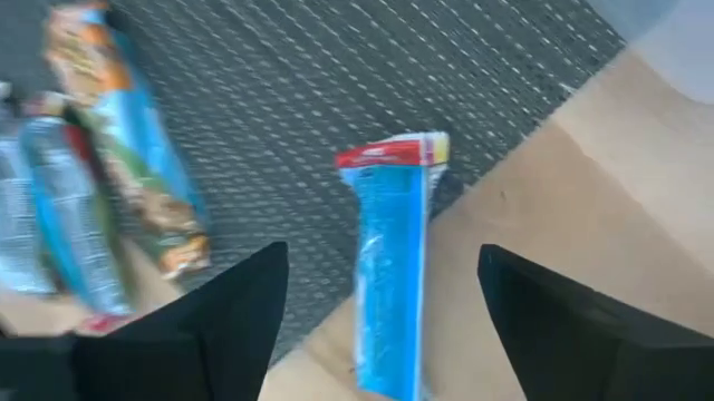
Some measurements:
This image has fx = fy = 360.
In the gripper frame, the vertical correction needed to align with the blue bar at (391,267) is 0.002 m down.
